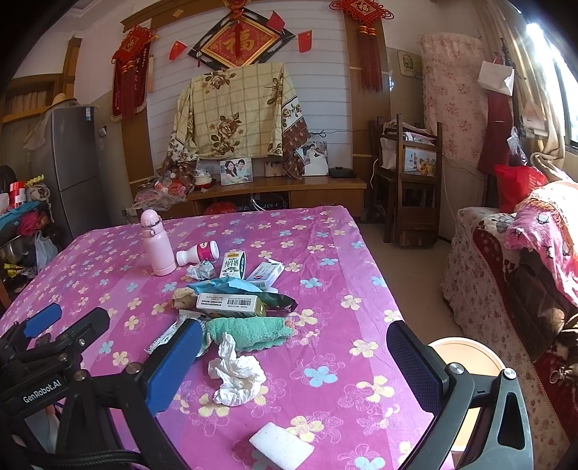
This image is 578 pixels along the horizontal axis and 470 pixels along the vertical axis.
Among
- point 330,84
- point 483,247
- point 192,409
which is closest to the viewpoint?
point 192,409

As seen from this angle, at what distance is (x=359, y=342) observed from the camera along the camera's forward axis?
31.5 centimetres

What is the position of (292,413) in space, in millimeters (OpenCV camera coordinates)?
(-1, 195, 224)

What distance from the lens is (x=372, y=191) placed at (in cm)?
172.3

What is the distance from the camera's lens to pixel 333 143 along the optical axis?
1614 millimetres

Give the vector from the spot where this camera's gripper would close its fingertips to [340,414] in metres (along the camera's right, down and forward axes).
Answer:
(0.057, 0.159, 0.089)

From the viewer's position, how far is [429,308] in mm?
916

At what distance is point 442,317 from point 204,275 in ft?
3.334

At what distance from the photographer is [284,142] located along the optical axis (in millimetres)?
1395

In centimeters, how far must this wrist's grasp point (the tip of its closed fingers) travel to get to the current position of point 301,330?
23.4

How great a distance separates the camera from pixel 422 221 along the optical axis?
133.2 cm

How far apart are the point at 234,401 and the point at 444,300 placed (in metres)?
1.128

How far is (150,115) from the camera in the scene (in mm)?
1371

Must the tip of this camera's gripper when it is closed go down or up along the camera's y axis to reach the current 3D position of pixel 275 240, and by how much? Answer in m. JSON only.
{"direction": "up", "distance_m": 0.079}

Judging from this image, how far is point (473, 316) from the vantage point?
65.4 centimetres

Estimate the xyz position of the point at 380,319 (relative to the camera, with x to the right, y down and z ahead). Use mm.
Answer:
(152, 111, 354)

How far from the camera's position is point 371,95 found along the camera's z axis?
4.543 ft

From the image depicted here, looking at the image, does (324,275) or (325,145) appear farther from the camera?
(325,145)

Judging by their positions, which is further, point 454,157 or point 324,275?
point 454,157

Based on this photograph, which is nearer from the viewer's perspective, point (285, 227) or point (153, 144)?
point (285, 227)

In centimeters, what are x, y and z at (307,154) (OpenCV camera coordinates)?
(11.6, -80.5, 164.7)

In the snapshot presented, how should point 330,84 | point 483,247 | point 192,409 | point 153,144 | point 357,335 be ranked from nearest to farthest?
point 192,409, point 357,335, point 483,247, point 330,84, point 153,144

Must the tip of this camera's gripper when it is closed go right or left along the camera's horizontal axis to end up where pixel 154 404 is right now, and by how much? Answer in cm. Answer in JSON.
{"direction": "left", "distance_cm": 5.1}

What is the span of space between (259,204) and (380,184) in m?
0.960

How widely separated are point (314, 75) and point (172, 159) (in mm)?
1288

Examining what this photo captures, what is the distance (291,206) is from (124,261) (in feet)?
3.848

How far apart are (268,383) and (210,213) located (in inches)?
58.90
